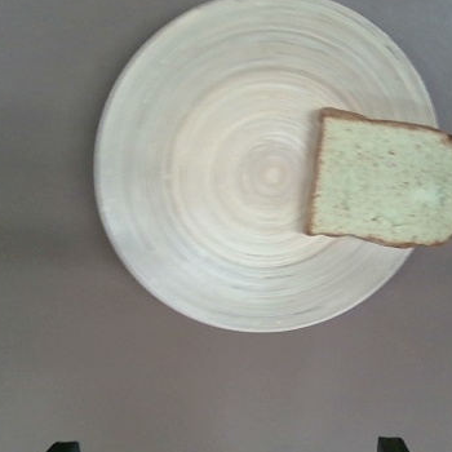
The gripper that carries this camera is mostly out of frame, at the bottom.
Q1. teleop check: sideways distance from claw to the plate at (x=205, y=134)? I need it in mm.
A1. left: 41 mm

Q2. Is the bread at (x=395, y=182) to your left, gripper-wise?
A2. no

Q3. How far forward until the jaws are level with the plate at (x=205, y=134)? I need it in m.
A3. 0.293 m

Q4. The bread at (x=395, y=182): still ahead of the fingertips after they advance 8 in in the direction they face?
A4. yes

